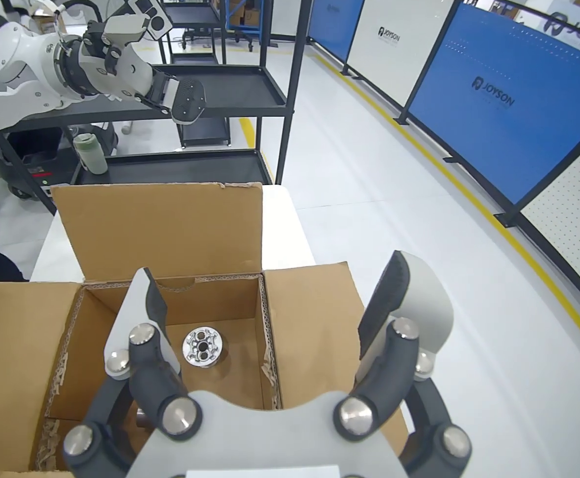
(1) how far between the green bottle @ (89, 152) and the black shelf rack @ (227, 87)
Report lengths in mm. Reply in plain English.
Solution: Straight-line distance, the green bottle @ (89, 152) to the black shelf rack @ (227, 87): 581 mm.
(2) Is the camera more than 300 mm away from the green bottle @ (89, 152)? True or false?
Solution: True
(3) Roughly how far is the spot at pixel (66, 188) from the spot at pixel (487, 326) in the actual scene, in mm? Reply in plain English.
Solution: A string stretched from the spot at pixel (66, 188) to the spot at pixel (487, 326) would measure 1632 mm.
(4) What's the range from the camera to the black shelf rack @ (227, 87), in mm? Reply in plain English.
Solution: The distance between the lens and the black shelf rack @ (227, 87) is 753 mm.
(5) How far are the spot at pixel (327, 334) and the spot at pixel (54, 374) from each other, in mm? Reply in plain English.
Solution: The spot at pixel (327, 334) and the spot at pixel (54, 374) are 288 mm apart.
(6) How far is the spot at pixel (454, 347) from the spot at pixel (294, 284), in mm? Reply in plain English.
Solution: The actual distance between the spot at pixel (454, 347) and the spot at pixel (294, 284) is close to 1167 mm.
